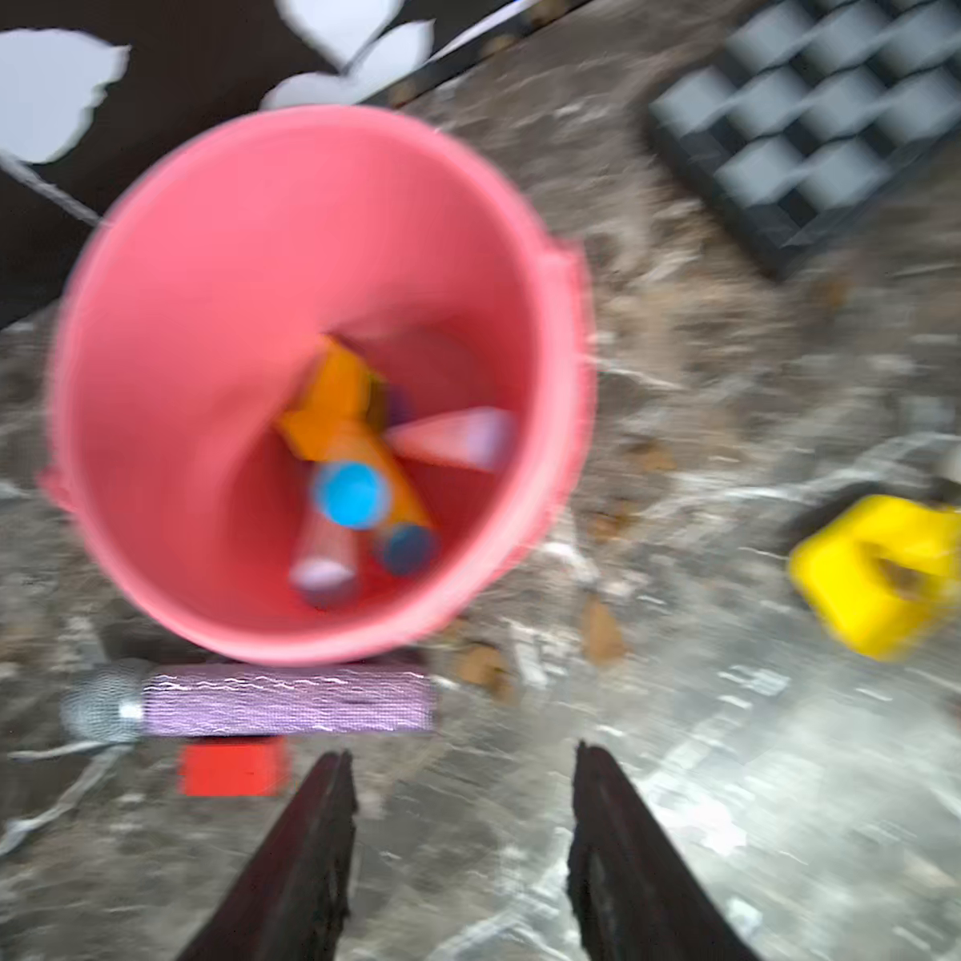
left/right distance from the fingertips to the yellow hand trowel located at (882,572)
Report lengths in mm. Right 259 millimetres.
How far does the arm still need to advance before the fingertips are even with the yellow hand trowel located at (882,572) in mm? About 201 millimetres.
